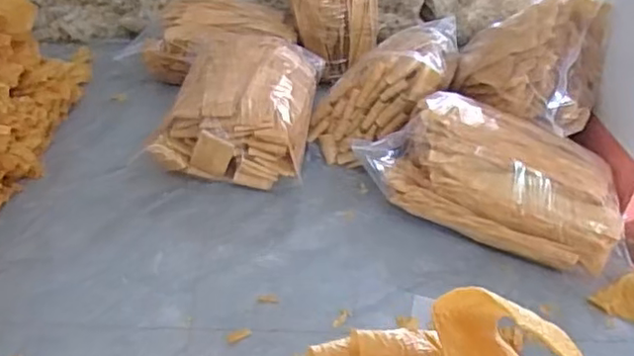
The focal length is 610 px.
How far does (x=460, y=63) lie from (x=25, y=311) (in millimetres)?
1113

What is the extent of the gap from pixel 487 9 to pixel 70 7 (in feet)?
4.245

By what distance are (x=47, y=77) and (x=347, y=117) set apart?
27.21 inches

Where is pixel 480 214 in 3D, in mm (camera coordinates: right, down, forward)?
(301, 67, 1176)

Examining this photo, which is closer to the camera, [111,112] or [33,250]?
[33,250]

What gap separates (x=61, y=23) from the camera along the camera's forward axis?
1.804m

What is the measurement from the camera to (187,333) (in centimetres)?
100.3

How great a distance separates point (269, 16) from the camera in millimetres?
1649

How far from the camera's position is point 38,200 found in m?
1.225

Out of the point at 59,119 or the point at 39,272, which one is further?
the point at 59,119

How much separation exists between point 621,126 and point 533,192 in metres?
0.280

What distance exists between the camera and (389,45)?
5.045ft

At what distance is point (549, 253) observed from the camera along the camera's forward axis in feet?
3.761

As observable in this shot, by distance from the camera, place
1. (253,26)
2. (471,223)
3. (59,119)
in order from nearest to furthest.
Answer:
(471,223)
(59,119)
(253,26)

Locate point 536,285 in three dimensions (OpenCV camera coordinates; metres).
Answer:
(0.385, 0.189, 1.126)

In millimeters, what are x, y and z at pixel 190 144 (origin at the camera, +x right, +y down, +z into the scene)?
(-270, -70, 1281)

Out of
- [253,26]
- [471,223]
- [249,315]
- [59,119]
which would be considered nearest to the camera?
[249,315]

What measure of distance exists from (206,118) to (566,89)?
0.735 m

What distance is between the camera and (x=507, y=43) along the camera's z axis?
4.523ft

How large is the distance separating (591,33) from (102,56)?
3.900ft

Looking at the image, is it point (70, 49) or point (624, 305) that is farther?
point (70, 49)

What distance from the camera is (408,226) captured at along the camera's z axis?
1241 mm

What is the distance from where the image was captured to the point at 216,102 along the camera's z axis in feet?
4.168
